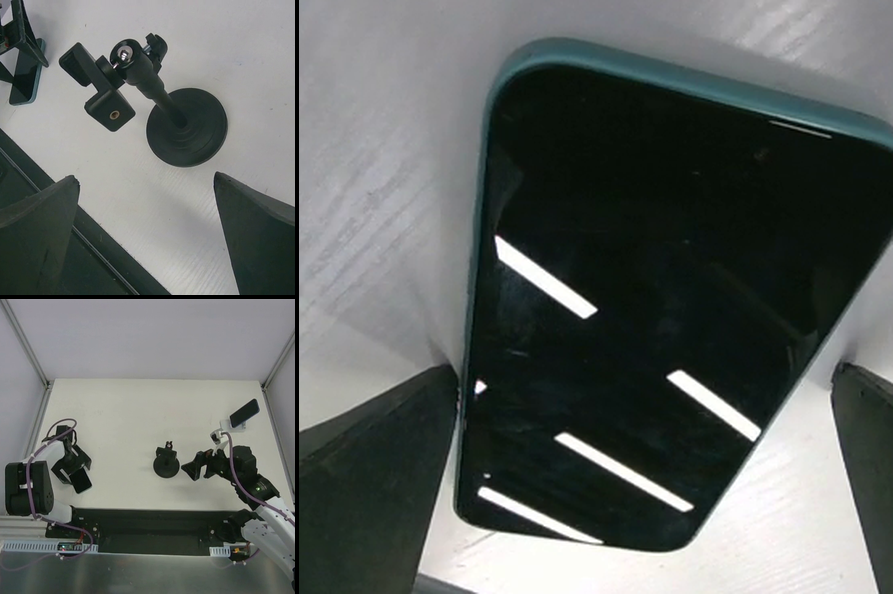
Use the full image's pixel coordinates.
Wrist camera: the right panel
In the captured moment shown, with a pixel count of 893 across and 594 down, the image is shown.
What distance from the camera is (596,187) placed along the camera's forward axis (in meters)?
0.102

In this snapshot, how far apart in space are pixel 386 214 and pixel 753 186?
2.56 inches

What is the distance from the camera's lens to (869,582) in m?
0.209

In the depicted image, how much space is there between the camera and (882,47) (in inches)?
3.52

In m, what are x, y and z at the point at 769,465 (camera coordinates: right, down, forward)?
(0.046, 0.045, 0.164)

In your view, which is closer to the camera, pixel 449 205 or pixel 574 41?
pixel 574 41

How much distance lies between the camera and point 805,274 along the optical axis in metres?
0.110

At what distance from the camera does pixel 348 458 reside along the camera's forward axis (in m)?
0.099

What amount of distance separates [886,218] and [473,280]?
0.073 m

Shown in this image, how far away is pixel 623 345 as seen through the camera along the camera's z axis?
126 mm

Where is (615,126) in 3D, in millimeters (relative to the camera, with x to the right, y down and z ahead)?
(3, -25, 94)

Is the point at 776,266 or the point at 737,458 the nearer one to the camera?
the point at 776,266

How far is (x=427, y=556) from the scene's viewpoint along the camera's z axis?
8.36 inches

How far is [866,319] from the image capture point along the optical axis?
0.126m

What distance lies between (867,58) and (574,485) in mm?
120

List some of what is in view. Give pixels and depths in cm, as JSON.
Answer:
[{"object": "phone", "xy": [679, 295], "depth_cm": 11.5}]

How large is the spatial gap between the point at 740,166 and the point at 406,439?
0.255ft

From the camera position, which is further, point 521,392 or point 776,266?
point 521,392
